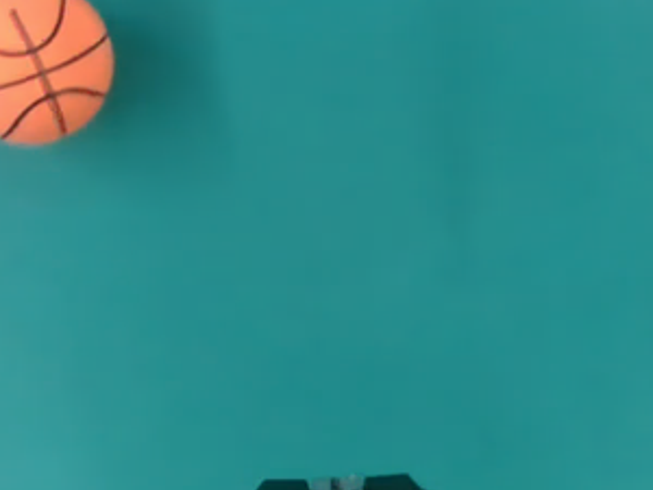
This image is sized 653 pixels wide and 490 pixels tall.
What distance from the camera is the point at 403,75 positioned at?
0.394m

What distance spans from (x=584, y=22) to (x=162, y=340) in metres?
0.214

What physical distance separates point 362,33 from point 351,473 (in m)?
0.182

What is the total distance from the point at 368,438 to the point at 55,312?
13.9cm

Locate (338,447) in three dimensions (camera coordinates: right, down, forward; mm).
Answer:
(5, 85, 412)

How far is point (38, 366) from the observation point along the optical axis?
40.5 cm

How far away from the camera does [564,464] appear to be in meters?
0.416

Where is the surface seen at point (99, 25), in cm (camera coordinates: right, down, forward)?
(-8.2, -7.9, 35.6)

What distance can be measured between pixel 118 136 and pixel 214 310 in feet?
0.262

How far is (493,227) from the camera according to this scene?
1.320ft

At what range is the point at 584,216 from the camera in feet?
1.321

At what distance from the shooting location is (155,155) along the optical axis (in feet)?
1.298

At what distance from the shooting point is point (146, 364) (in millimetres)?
406

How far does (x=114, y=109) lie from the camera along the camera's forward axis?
0.393 metres

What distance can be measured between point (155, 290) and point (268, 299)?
0.151 ft

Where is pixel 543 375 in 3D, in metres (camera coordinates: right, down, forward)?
(0.091, 0.055, 0.410)

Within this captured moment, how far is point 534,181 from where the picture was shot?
0.400 metres

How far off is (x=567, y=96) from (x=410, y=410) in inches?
5.68
